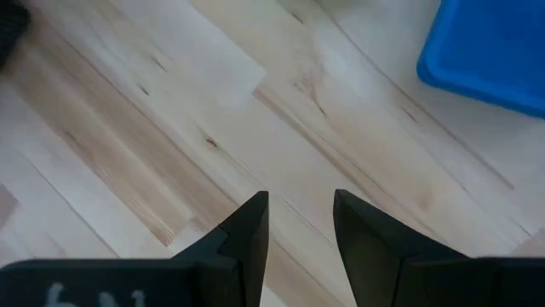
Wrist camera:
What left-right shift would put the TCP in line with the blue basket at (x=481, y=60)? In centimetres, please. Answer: Right: 12.9 centimetres
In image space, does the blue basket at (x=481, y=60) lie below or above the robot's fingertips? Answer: Above
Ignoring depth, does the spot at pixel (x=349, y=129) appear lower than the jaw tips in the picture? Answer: No
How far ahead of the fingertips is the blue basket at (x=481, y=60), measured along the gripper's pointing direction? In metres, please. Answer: 0.102 metres
